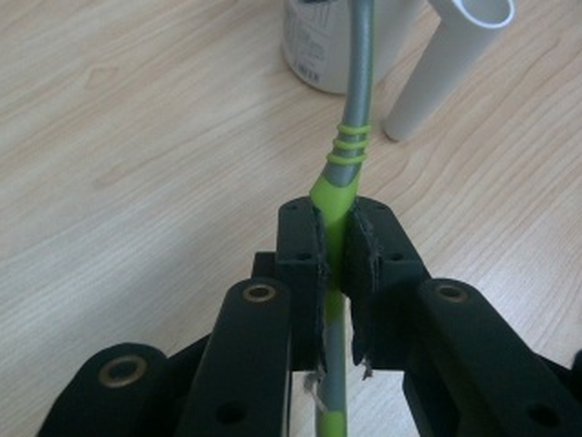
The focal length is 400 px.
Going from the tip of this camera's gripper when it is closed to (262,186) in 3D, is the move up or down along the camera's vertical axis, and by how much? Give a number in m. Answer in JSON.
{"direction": "up", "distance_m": 0.025}

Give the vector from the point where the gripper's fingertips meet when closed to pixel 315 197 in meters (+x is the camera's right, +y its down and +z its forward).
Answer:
(-0.004, -0.013, -0.007)

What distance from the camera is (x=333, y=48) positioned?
0.667ft

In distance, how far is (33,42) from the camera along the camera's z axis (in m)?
0.23

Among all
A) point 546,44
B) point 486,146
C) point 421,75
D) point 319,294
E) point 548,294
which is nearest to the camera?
point 319,294

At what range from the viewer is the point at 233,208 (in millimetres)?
215

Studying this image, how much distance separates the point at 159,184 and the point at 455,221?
0.17 metres

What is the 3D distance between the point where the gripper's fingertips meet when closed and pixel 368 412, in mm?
118

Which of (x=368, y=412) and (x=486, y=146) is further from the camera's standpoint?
(x=486, y=146)

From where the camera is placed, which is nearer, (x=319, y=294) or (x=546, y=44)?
(x=319, y=294)

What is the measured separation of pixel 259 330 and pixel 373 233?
0.04 meters

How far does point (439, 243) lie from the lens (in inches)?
8.66

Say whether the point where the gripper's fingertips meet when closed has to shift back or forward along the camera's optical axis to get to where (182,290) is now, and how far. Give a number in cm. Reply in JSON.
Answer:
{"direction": "forward", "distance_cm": 8.6}

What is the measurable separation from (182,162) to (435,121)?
155mm

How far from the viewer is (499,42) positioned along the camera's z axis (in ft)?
0.88

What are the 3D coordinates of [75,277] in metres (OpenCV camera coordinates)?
(-0.107, 0.029, 0.196)

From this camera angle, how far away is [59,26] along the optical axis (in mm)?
239

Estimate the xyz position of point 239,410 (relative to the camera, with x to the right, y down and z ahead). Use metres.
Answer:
(-0.007, 0.025, 0.051)

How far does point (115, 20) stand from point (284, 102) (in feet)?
0.39

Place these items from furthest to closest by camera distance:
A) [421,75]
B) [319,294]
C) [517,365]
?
1. [421,75]
2. [319,294]
3. [517,365]

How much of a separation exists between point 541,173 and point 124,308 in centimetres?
25.1

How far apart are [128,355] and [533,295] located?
22.4cm

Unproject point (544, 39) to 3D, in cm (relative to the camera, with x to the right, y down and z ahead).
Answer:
(17.9, -12.6, 27.5)

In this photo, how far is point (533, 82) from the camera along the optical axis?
26.2 centimetres

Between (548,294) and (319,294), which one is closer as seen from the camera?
(319,294)

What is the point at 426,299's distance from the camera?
7.1cm

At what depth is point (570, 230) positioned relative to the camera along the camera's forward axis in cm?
23.1
